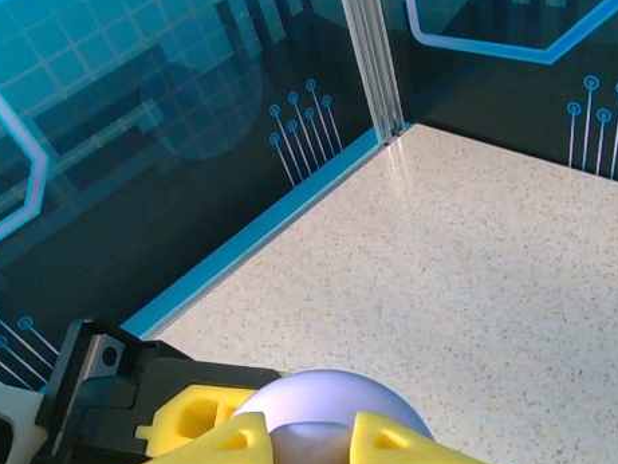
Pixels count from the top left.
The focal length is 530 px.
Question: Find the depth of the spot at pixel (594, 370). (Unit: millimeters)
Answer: around 493 mm

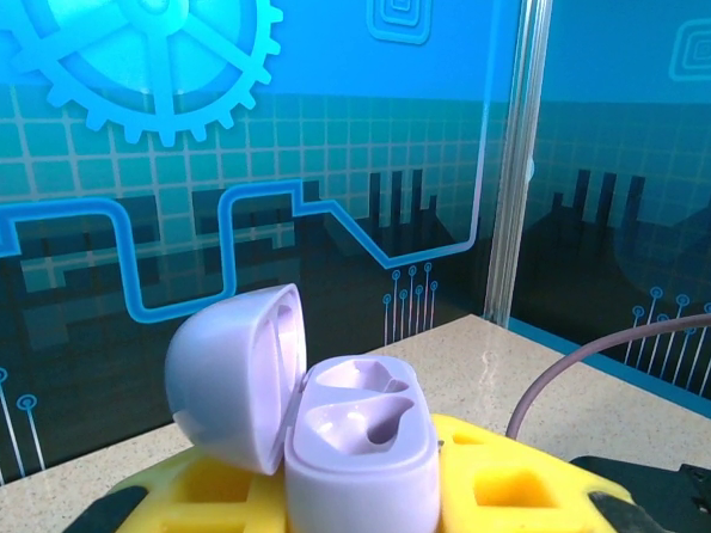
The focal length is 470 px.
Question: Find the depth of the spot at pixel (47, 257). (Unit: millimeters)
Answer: around 469 mm

